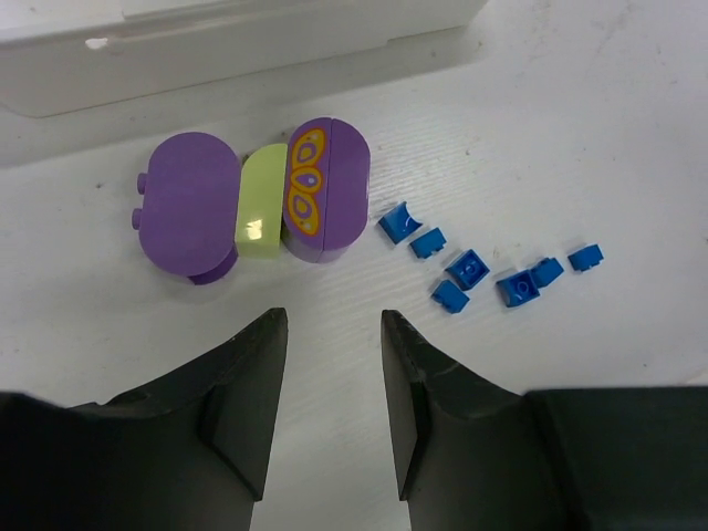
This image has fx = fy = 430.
Q: To get my fingers lined up with the yellow-green block at pixel (259, 218), which way and how far do I move sideways? Answer in cm. Answer in JSON. Positive means right.
A: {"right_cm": -3.5}
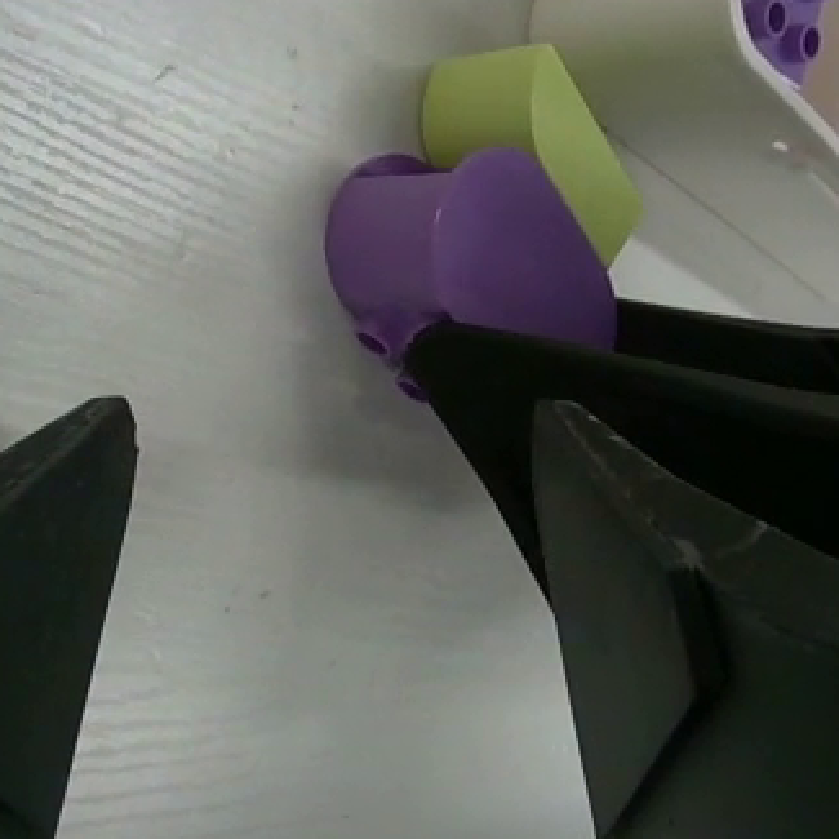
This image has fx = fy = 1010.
Q: To get my fingers lined up with the yellow-green block at pixel (502, 99), which way and how far do I move sideways? Answer in cm. Answer in JSON. Positive means right.
A: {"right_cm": 3.0}
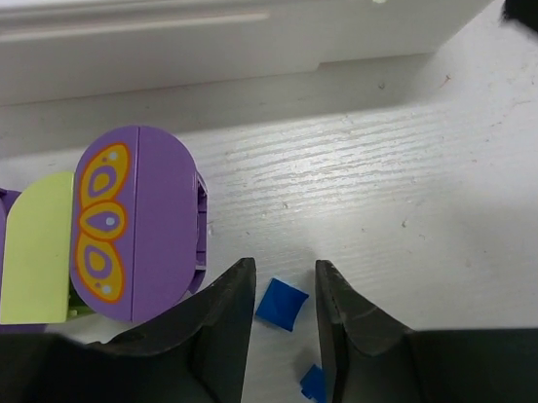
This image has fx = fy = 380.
Q: To get my fingers lined up with the yellow-green block at pixel (35, 274), which way and how far do I move sideways? Answer in cm. Answer in JSON. Use signs: + is right.
A: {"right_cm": -7.6}
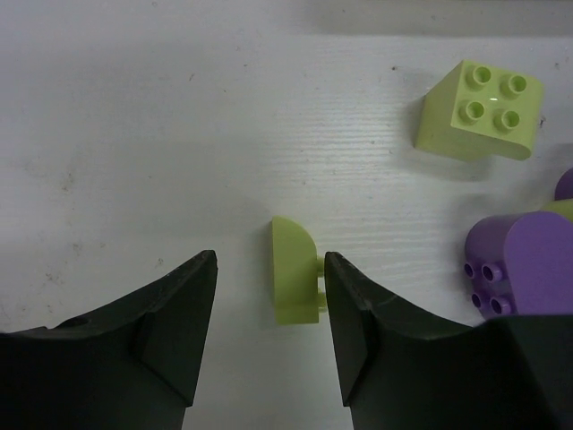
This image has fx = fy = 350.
Q: To get my fingers lined up with the yellow-green block at pixel (480, 112), which way and how far do I move sideways? Answer in cm. Answer in JSON. Count right as positive.
A: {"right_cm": 8.9}
